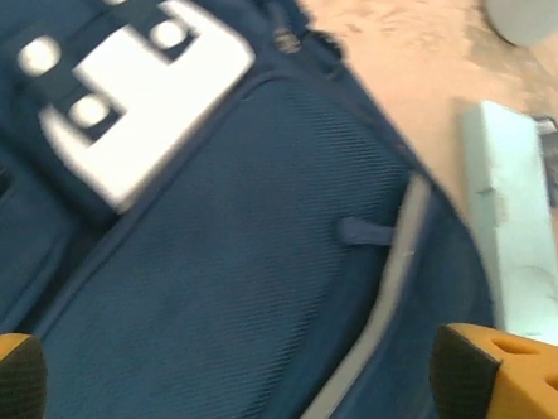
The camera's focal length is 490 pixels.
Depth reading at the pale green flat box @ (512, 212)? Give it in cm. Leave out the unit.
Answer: 40
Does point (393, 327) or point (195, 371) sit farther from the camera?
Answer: point (393, 327)
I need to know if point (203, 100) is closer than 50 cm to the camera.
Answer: Yes.
